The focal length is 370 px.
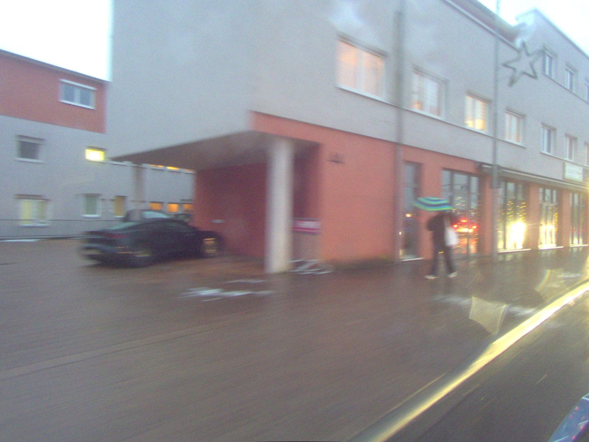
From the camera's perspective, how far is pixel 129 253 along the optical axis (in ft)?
30.4

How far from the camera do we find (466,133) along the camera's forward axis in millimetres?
12449

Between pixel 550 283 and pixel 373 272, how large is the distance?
3860 mm

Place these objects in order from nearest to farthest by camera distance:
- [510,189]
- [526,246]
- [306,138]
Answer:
[306,138], [510,189], [526,246]

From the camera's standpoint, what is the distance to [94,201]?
24.4 meters

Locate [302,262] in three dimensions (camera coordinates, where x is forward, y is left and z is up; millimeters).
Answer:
(9860, -197, -1075)

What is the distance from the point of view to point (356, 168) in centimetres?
944

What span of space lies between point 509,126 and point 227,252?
38.7 feet

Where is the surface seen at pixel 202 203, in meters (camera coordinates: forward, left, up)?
(14.04, 3.52, 0.67)

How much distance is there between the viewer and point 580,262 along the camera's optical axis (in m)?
11.5

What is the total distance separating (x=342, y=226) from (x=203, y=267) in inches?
141

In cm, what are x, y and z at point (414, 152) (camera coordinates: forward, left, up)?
(1087, -360, 197)

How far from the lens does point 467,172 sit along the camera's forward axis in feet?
42.8

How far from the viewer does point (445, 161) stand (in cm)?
1183

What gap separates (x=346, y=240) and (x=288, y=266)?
5.80ft

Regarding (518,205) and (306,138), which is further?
(518,205)

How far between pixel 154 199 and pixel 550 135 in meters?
25.1

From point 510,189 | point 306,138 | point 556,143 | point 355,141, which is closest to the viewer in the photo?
point 306,138

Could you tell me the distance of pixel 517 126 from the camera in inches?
611

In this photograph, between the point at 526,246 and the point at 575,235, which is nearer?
the point at 526,246

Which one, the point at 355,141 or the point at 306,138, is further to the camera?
the point at 355,141

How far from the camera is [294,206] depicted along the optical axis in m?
11.1

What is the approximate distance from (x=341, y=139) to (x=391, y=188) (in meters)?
2.20
